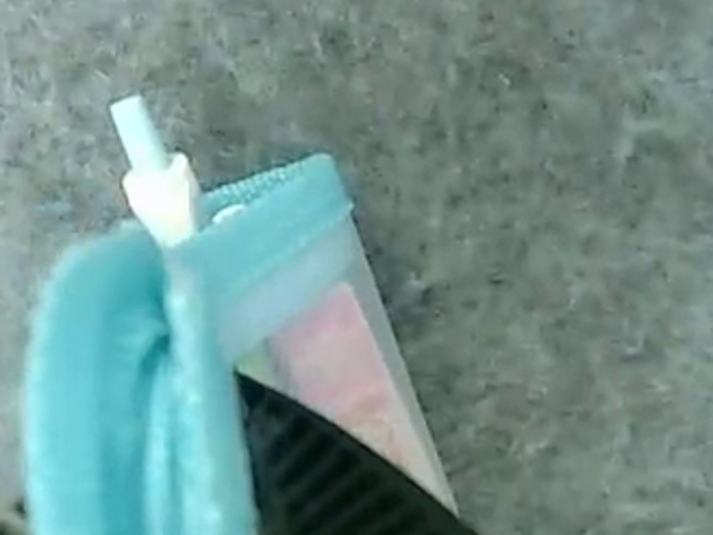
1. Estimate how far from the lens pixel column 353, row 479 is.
About 11.2 cm.
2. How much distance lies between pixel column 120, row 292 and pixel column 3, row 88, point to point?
About 6.9 cm.
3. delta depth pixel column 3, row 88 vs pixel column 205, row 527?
About 5.6 cm.
